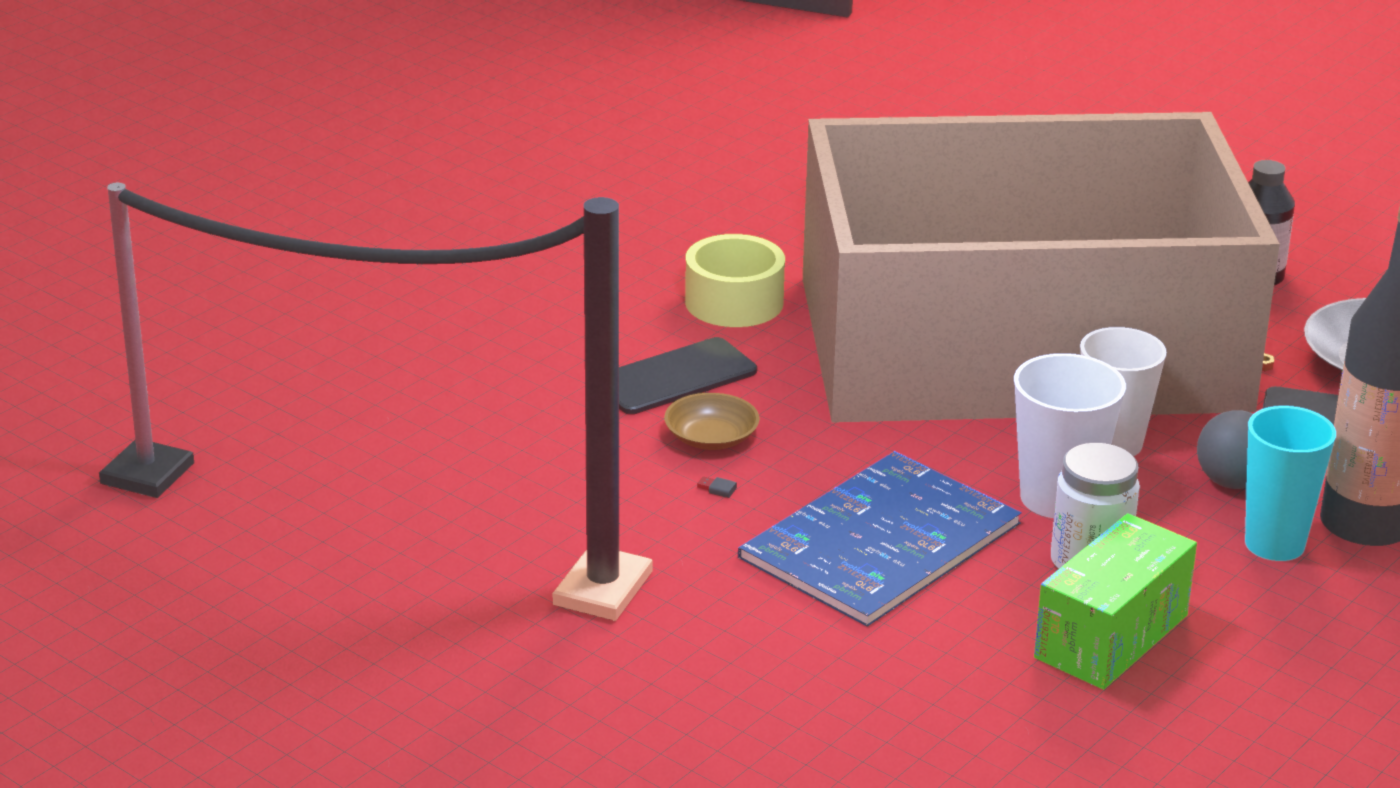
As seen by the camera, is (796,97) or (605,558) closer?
(605,558)

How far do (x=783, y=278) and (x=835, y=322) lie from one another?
8.31 inches

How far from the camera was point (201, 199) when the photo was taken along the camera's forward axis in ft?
9.08

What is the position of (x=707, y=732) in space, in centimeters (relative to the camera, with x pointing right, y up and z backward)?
(0.6, -25.2, -205.2)

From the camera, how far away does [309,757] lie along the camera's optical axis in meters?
2.02

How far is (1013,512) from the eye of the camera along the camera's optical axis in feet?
7.51

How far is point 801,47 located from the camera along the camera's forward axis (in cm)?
310.3

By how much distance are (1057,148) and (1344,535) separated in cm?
49.8

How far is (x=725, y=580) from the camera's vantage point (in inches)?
87.33

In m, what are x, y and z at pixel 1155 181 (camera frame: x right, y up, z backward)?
(0.431, 0.201, -2.601)

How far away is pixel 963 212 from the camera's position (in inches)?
102.53

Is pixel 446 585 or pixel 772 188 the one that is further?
pixel 772 188

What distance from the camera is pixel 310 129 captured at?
2907 mm

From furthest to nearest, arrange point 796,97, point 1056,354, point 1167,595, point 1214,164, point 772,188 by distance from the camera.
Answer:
point 796,97 > point 772,188 > point 1214,164 > point 1056,354 > point 1167,595

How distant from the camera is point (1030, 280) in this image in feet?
7.75

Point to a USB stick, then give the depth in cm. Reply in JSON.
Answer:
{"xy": [718, 486], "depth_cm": 232.1}

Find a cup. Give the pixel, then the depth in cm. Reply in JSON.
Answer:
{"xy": [1061, 418], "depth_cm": 223.5}

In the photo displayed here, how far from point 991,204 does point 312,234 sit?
2.186ft

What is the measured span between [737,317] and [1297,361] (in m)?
0.52
